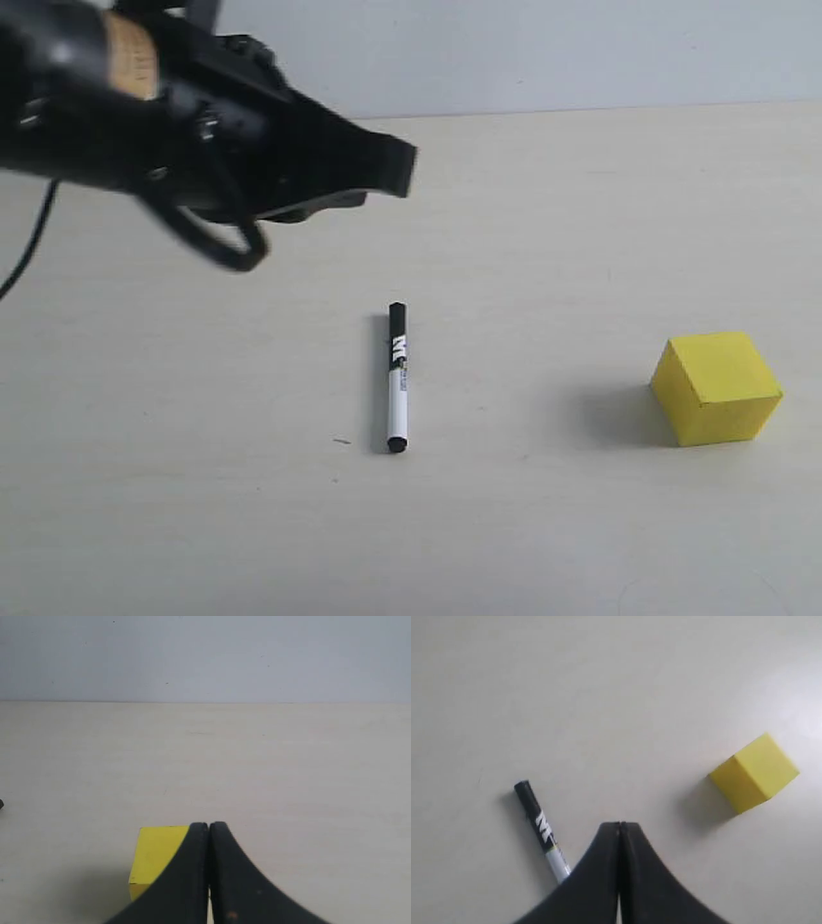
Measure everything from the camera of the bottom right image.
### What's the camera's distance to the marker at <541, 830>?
353 mm

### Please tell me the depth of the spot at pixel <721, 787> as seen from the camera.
423 mm

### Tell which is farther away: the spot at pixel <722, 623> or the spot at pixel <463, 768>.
The spot at pixel <722, 623>

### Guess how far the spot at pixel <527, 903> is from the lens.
328 mm

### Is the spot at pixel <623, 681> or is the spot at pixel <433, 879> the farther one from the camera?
The spot at pixel <623, 681>

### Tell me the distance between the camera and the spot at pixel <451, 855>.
329 mm

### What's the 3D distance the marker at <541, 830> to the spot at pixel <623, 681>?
232 mm

